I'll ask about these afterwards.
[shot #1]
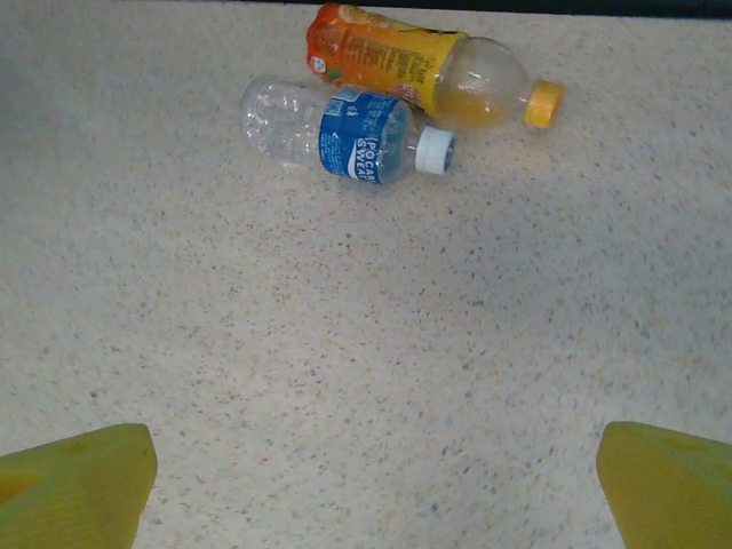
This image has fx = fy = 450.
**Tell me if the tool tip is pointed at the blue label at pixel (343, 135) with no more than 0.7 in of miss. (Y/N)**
N

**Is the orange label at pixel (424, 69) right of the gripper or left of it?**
The orange label at pixel (424, 69)? right.

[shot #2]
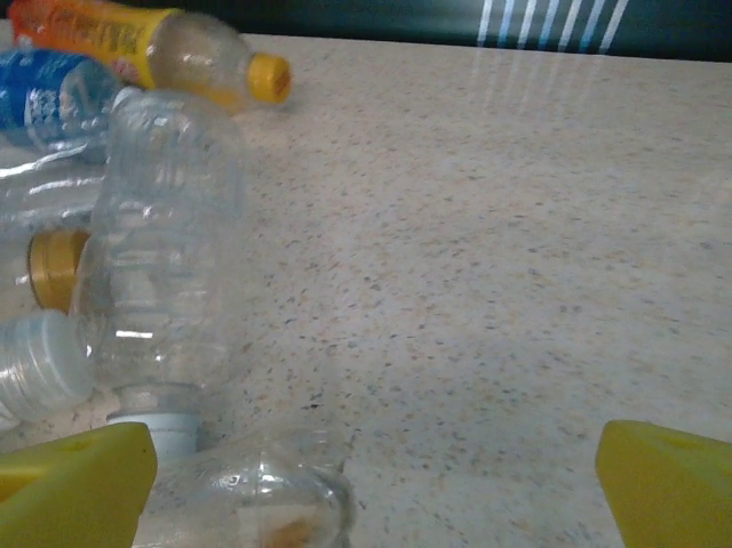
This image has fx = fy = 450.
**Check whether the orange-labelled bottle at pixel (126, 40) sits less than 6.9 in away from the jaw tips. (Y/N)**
N

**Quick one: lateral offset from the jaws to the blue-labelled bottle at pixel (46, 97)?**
Just about 7.1 in to the left.

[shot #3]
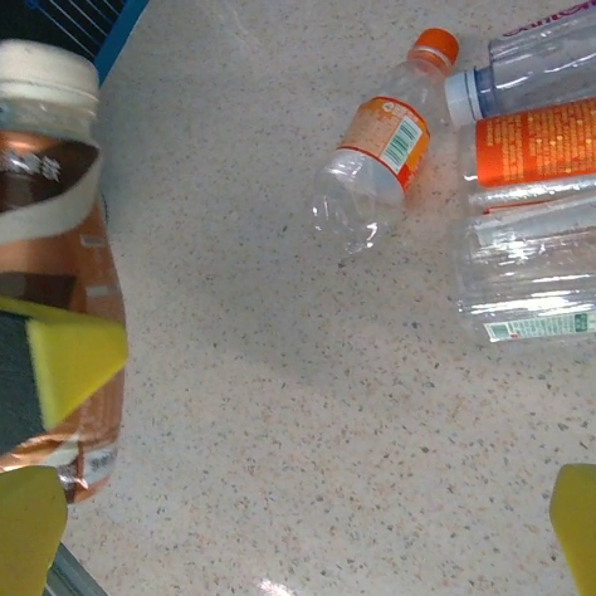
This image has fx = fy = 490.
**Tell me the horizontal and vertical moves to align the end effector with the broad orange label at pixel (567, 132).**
Shift it 5.0 in to the right and 1.7 in up.

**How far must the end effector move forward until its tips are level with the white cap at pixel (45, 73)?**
Approx. 4.2 in.

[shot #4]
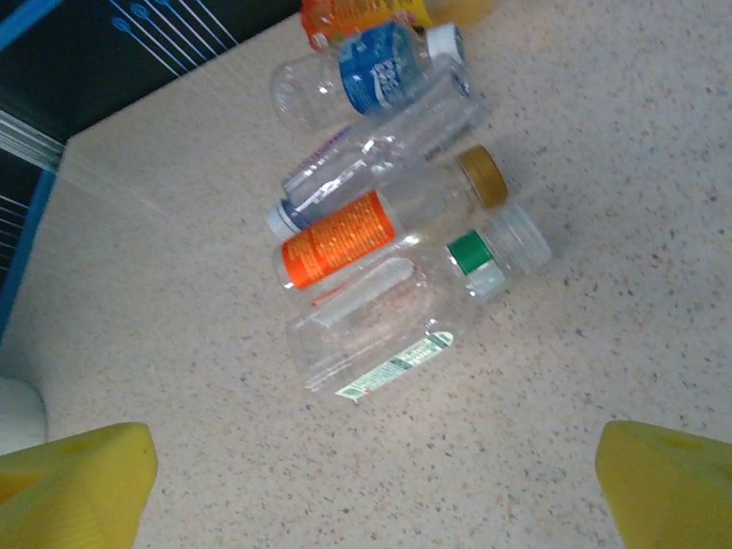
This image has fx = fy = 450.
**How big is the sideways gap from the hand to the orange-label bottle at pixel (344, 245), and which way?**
Maybe 0.7 in to the left.

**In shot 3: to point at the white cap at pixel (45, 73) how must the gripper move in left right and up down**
Approximately 3.3 in to the left and 2.8 in up.

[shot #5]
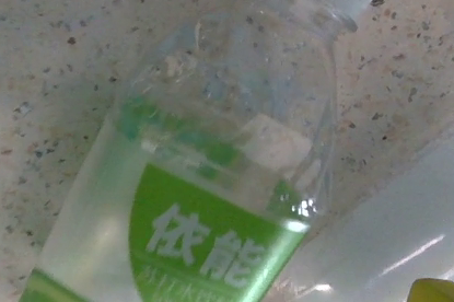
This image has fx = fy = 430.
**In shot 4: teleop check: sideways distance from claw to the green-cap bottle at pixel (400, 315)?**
About 0.7 in to the right, I think.

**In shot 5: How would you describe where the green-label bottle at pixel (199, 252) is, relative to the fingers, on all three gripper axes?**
Go 0.0 in to the right, 0.3 in up and 0.2 in forward.

